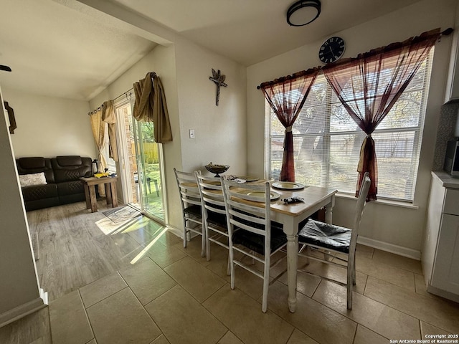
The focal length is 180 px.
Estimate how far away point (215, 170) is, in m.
2.326
